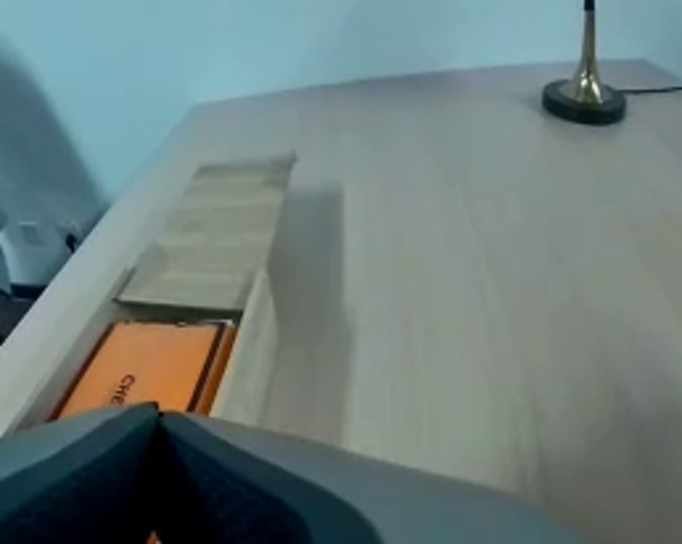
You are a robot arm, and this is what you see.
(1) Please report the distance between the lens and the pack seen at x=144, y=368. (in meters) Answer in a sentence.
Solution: The camera is separated from the pack seen at x=144, y=368 by 0.215 meters.
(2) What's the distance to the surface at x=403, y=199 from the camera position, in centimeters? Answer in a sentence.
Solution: Seen from the camera, the surface at x=403, y=199 lies at a depth of 47.0 centimeters.
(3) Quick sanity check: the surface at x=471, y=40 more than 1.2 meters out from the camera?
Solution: no
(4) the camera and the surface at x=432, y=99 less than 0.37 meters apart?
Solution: no
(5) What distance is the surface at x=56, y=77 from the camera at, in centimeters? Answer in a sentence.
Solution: From where the picture was taken, the surface at x=56, y=77 is about 71.8 centimeters away.
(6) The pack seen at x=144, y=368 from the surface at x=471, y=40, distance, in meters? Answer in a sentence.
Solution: The pack seen at x=144, y=368 and the surface at x=471, y=40 are 0.808 meters apart.
